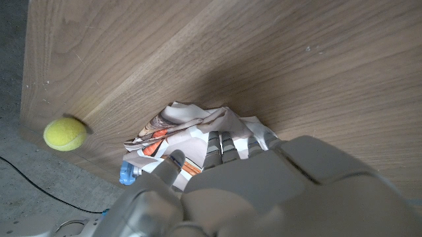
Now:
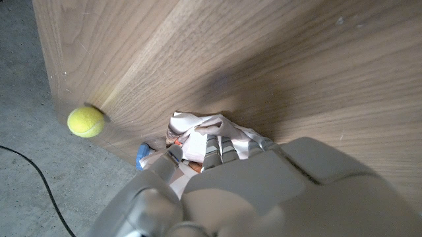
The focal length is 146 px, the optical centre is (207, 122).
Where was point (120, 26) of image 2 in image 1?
[124, 40]
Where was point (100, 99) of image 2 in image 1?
[85, 110]
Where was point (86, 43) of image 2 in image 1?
[83, 53]
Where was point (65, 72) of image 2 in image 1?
[48, 81]
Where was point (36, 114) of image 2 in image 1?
out of view
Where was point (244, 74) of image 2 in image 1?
[237, 86]
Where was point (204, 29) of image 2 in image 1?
[205, 48]
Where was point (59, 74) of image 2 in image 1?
[40, 83]
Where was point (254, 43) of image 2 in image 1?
[246, 61]
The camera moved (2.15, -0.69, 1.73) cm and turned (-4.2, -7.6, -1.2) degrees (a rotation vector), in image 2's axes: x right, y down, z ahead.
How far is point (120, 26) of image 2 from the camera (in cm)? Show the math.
In image 1: (124, 40)
Lens distortion: small, but non-square pixels can throw off triangulation
Depth by eye ~ 15.3 cm
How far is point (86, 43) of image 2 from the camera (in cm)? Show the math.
In image 1: (83, 53)
Lens distortion: small, but non-square pixels can throw off triangulation
Depth by eye ~ 19.4 cm
